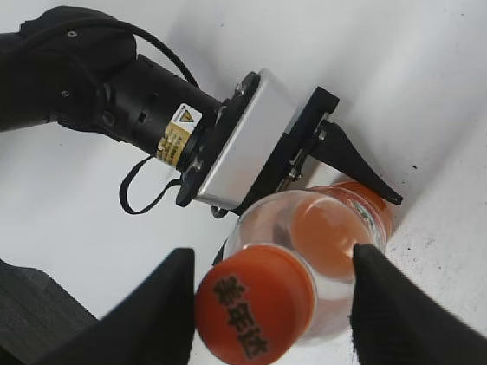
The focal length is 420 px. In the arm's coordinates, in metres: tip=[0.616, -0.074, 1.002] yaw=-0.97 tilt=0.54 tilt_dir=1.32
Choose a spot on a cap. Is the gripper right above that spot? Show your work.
Cap: pixel (253, 305)
Spot straight below the gripper: (275, 280)
Gap right in the image ≈ 0.001 m
Gap up in the image ≈ -0.003 m
Image right, in the arm's axes = (cos(yaw), sin(yaw)) = (cos(-0.97), sin(-0.97)) = (0.565, -0.825)
Image up, in the arm's axes = (-sin(yaw), cos(yaw)) = (0.825, 0.565)
Move = gap right * image right + gap up * image up = 0.001 * (0.565, -0.825) + (-0.003) * (0.825, 0.565) = (-0.002, -0.003) m
Target = tip + move = (0.616, -0.074) + (-0.002, -0.003) = (0.614, -0.077) m
Length of the move = sqrt((-0.002)^2 + (-0.003)^2) = 0.004 m
Lined up (within 0.02 m)? 0.004 < 0.02, so yes
